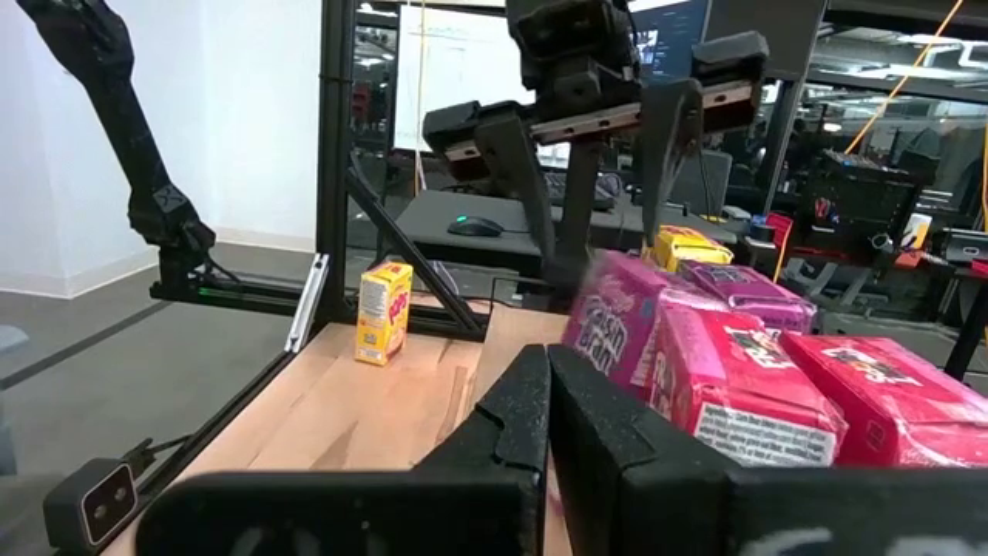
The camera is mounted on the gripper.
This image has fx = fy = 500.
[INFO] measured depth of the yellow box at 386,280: 63.9 cm.
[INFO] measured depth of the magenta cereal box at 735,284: 24.8 cm.
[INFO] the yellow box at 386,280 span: 13.5 cm.
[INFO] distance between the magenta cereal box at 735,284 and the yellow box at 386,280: 47.2 cm.
